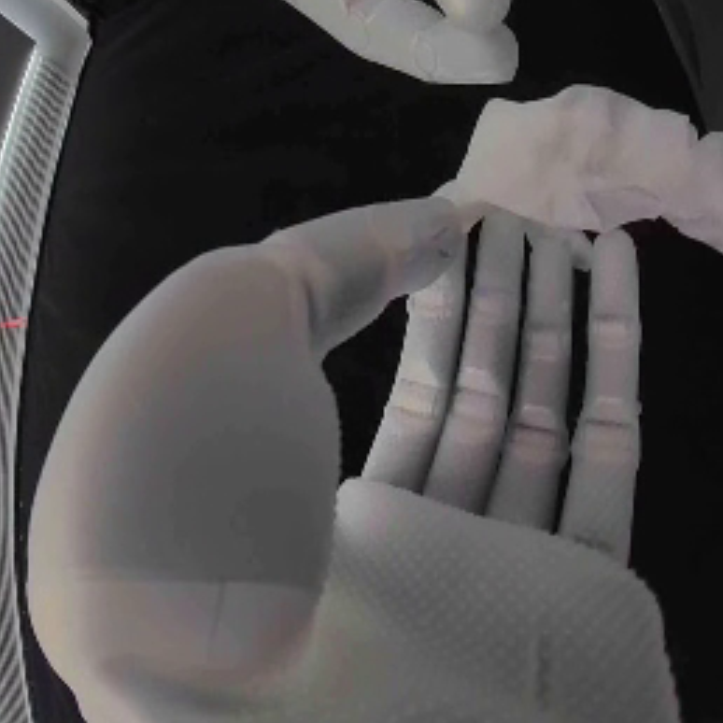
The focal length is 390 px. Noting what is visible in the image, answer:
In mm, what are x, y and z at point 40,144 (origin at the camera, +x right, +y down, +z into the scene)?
(-1135, -589, 944)

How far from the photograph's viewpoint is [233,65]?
0.765 metres

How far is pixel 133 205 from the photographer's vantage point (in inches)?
33.53

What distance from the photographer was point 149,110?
0.860 meters

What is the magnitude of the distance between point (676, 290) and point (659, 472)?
21.9 cm

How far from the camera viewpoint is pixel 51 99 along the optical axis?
950mm

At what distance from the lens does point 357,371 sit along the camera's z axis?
599mm

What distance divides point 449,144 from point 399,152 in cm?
9.0

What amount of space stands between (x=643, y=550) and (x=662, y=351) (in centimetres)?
24.1

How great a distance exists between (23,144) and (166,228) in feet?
2.533

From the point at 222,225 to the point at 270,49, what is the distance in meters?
0.357

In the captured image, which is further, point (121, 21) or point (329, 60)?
point (121, 21)

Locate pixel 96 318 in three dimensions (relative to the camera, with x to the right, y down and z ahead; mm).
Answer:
(-720, -80, 875)

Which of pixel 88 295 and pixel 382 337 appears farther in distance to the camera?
pixel 88 295

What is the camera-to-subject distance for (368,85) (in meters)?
0.652

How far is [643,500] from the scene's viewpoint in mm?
474

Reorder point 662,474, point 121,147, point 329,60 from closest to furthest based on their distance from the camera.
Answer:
point 662,474 → point 329,60 → point 121,147

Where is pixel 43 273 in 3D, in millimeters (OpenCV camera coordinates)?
(-1085, -215, 997)

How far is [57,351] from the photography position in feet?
3.072

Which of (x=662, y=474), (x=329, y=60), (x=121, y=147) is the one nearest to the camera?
(x=662, y=474)

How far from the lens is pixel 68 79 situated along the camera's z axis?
3.276ft

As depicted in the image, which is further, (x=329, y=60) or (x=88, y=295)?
(x=88, y=295)

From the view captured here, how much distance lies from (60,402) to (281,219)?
0.847 m
